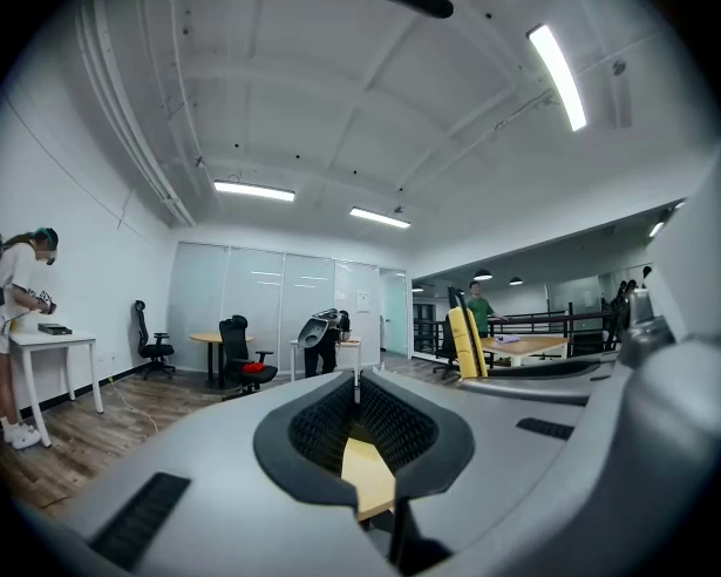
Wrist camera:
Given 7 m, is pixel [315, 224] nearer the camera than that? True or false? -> True
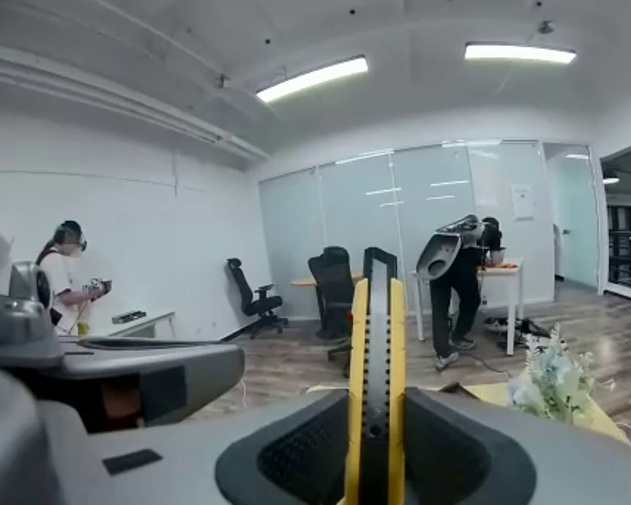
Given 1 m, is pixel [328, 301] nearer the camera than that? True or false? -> False
